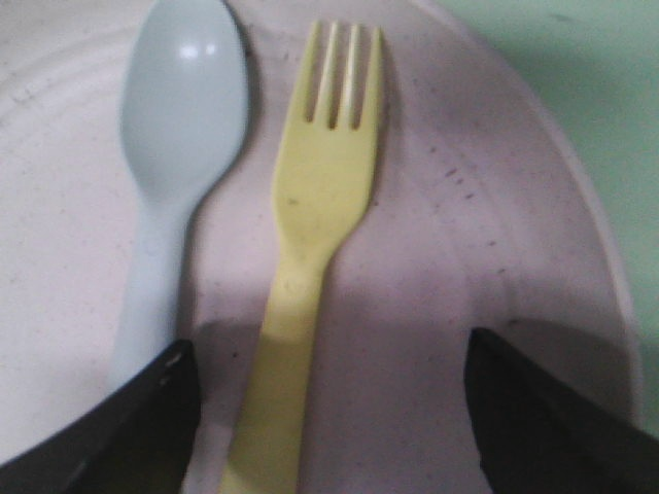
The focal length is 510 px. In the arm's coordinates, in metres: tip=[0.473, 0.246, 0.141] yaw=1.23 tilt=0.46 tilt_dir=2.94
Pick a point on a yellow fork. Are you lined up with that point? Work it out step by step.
Yellow fork: at (325, 160)
Going straight down, the gripper lands at: (343, 363)
Error right in the image ≈ -0.003 m
Error up in the image ≈ 0.052 m
Image right, in the arm's axes = (cos(yaw), sin(yaw)) = (cos(1.23), sin(1.23)) = (0.334, 0.942)
Image up, in the arm's axes = (-sin(yaw), cos(yaw)) = (-0.942, 0.334)
Move = error right × image right + error up × image up = -0.003 × (0.334, 0.942) + 0.052 × (-0.942, 0.334) = (-0.050, 0.015) m
Goal = tip + move = (0.473, 0.246) + (-0.050, 0.015) = (0.423, 0.261) m
Distance to move = √((-0.050)² + 0.015²) = 0.052 m
Lined up (within 0.02 m)? 0.052 ≥ 0.02, so no
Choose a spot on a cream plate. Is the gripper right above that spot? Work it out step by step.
Cream plate: at (484, 231)
Going straight down, the gripper lands at: (343, 363)
Error right in the image ≈ 0.037 m
Error up in the image ≈ 0.032 m
Image right, in the arm's axes = (cos(yaw), sin(yaw)) = (cos(1.23), sin(1.23)) = (0.334, 0.942)
Image up, in the arm's axes = (-sin(yaw), cos(yaw)) = (-0.942, 0.334)
Move = error right × image right + error up × image up = 0.037 × (0.334, 0.942) + 0.032 × (-0.942, 0.334) = (-0.018, 0.046) m
Goal = tip + move = (0.473, 0.246) + (-0.018, 0.046) = (0.455, 0.292) m
Distance to move = √((-0.018)² + 0.046²) = 0.049 m
Lined up (within 0.02 m)? 0.049 ≥ 0.02, so no
